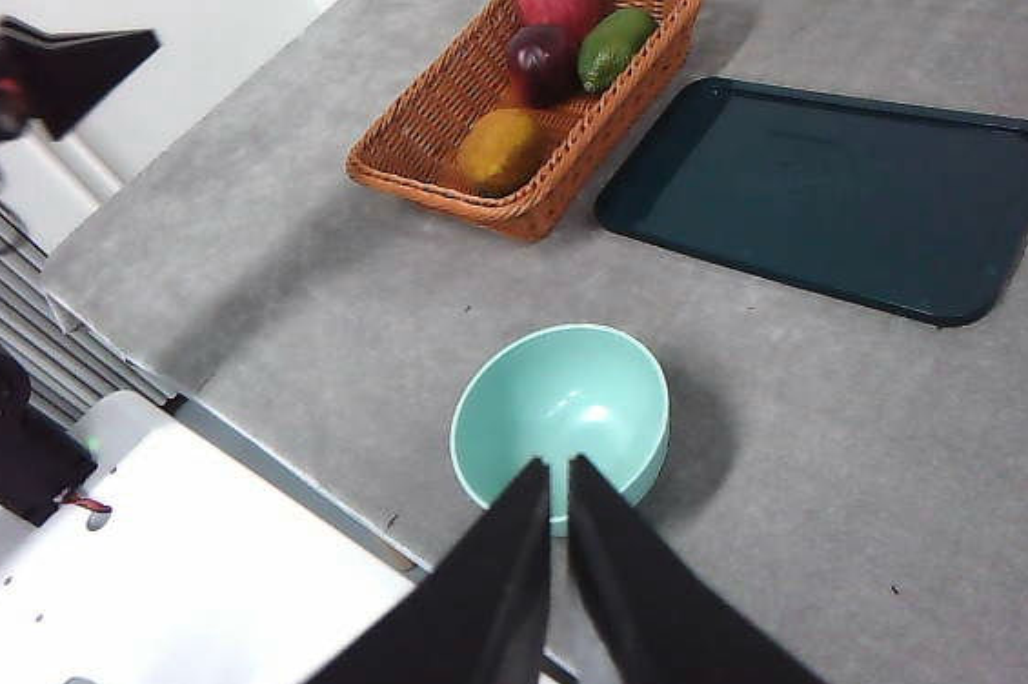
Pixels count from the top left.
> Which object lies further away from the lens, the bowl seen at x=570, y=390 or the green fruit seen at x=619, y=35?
The green fruit
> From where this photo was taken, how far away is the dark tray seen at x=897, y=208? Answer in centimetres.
50.9 cm
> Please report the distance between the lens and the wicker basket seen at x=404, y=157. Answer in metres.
0.667 m
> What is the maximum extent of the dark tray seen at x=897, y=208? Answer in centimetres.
26.8 cm
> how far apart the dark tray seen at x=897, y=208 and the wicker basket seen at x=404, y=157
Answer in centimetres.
37.4 cm
